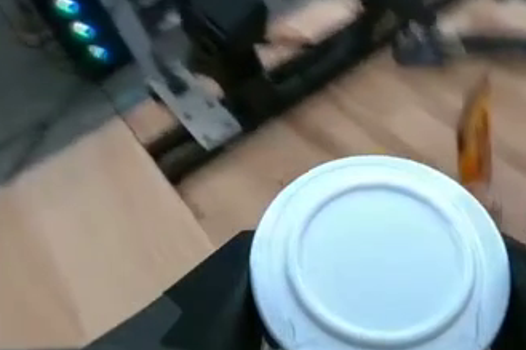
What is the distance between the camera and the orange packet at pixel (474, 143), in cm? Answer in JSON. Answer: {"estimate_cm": 43}
